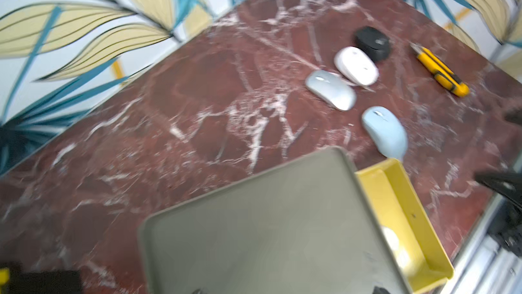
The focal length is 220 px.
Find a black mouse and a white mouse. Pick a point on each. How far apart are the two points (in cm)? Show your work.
Black mouse: pixel (372, 41), depth: about 50.4 cm
White mouse: pixel (355, 65), depth: about 48.2 cm
Difference in the image plane: about 7.8 cm
Depth difference = 50.4 - 48.2 = 2.2 cm
Total distance = sqrt(difference in the image plane^2 + depth difference^2) = sqrt(7.8^2 + 2.2^2) = 8.1 cm
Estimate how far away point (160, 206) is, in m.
0.407
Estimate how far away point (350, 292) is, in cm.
18.9
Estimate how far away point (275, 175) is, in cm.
21.3
